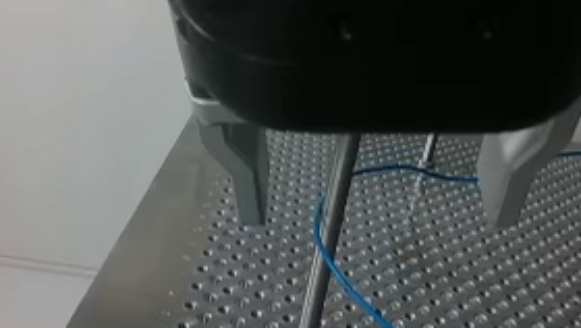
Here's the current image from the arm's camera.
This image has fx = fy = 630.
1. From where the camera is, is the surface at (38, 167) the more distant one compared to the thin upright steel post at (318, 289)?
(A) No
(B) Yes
B
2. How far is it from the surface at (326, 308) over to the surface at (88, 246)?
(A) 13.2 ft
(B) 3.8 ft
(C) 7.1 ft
B
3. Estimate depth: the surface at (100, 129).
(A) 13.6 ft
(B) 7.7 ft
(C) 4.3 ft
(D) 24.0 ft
C
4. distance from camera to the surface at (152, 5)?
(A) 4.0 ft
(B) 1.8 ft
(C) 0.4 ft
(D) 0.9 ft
A
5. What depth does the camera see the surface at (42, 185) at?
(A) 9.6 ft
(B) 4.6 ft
B
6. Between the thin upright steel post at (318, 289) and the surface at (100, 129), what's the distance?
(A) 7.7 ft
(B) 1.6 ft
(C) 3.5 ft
C
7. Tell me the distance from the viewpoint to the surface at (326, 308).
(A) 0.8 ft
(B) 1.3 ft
B
